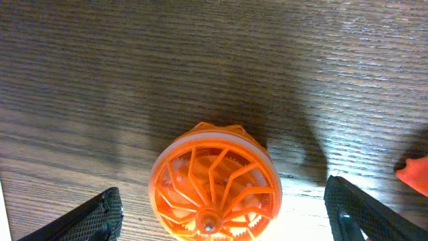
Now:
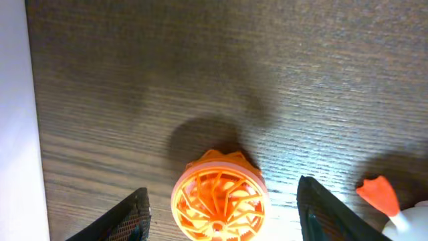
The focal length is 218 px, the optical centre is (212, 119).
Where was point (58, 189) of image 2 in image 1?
[17, 178]
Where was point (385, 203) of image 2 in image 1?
out of view
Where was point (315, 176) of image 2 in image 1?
[342, 156]
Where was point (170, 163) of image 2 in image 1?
[156, 142]
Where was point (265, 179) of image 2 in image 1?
[277, 161]
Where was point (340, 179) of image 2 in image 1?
[374, 159]
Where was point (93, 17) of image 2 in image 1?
out of view
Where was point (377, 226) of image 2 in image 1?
[422, 221]
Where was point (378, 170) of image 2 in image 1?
[425, 146]
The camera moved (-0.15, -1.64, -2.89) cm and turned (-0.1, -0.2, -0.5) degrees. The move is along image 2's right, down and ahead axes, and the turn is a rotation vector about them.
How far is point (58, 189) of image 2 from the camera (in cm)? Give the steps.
Match in image 1: (17, 178)
Lens distortion: small
Without the rotation = (17, 178) rotated by (0.1, 0.2, 0.5) degrees = (18, 176)
Shift in x = 18 - 58 = -40 px
Pixels from centre = 18 - 212 = -194 px
Depth = (focal length * move right - pixels from centre * move ahead) / shift = (218 * (-0.15) - (-194) * (-2.89)) / (-40) = (-32.7 - 560.66) / (-40) = -593.36 / (-40) = 14.8 cm
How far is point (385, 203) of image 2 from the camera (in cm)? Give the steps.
Match in image 1: out of view, so can't triangulate
Estimated depth ≈ 11.9 cm
